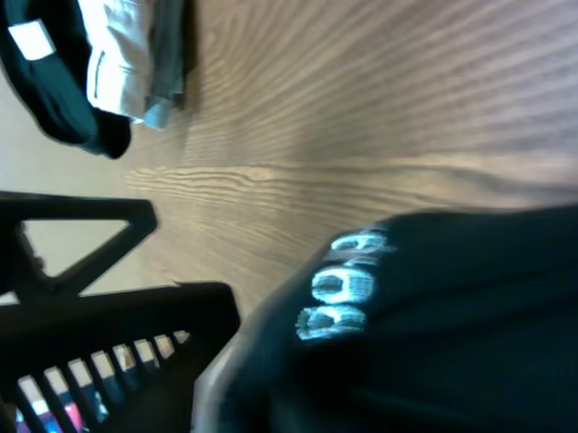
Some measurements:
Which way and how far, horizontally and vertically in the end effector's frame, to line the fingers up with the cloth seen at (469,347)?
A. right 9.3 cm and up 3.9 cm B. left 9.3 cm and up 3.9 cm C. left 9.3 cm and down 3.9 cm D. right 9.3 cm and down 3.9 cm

D

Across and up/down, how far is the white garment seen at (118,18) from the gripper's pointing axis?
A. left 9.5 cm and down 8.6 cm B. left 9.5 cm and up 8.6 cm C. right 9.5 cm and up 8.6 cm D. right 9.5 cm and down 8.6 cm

B

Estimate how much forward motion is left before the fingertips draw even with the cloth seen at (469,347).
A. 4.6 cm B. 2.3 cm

A

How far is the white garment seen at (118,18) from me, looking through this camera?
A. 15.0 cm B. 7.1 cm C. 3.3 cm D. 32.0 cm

D

